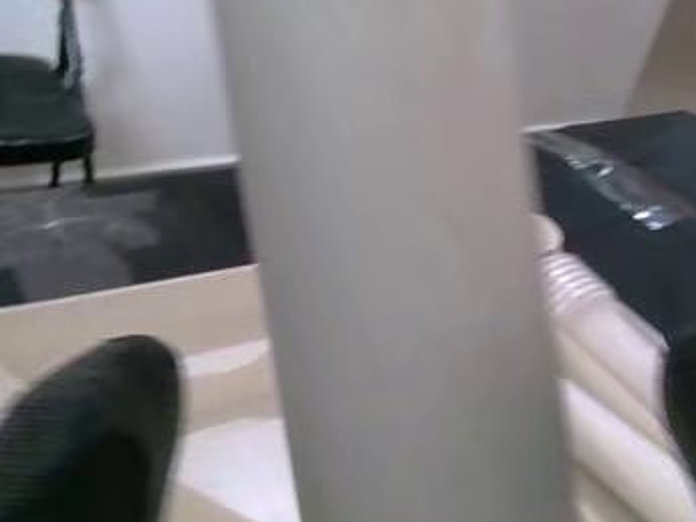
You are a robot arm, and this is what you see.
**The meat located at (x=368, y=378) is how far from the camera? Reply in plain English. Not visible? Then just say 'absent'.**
absent

